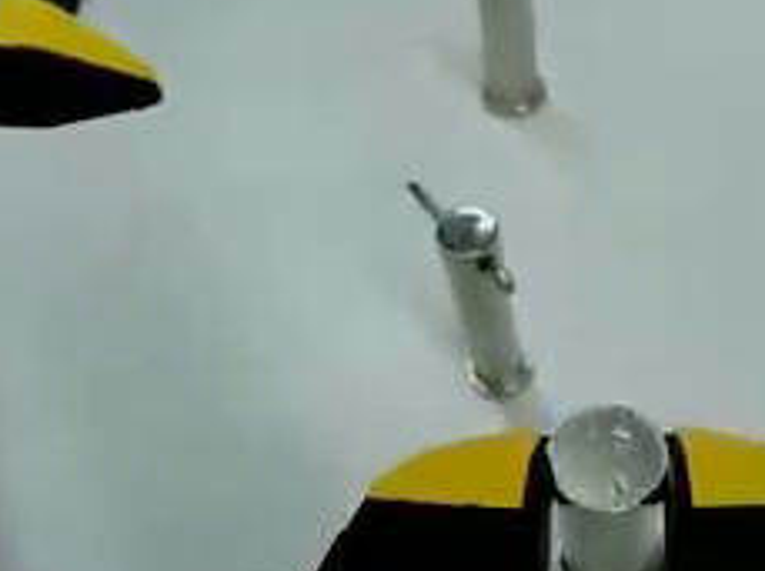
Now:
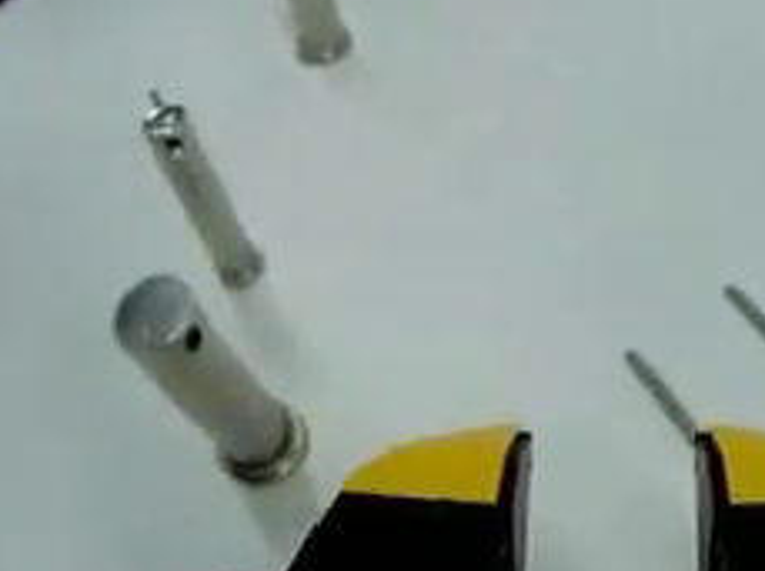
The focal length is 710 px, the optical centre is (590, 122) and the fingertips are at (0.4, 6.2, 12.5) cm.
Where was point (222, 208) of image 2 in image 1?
[504, 324]
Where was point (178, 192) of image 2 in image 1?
[461, 307]
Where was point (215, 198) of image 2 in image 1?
[500, 315]
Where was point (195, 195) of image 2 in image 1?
[480, 311]
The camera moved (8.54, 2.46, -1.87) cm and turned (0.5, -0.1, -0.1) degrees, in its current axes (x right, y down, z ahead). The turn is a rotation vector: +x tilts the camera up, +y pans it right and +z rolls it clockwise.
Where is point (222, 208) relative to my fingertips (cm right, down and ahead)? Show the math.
Match in image 1: (504, 324)
Lens distortion: too large to triangulate
Estimated depth ≈ 18.3 cm
Right of the camera ≈ -10.6 cm
Down from the camera ≈ 2.5 cm
Offset = (right, down, depth) - fingertips = (-10.6, 2.5, 18.3) - (0.4, 6.2, 12.5) = (-11.0, -3.7, 5.8) cm
Would closing now pinch that exact spot? no
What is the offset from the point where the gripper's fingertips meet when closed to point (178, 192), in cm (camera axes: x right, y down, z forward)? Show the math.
Match in image 1: (461, 307)
Lens distortion: too large to triangulate
Estimated depth ≈ 17.2 cm
Right of the camera ≈ -11.4 cm
Down from the camera ≈ 1.9 cm
Offset = (right, down, depth) - fingertips = (-11.4, 1.9, 17.2) - (0.4, 6.2, 12.5) = (-11.8, -4.3, 4.7) cm
Would closing now pinch that exact spot? no
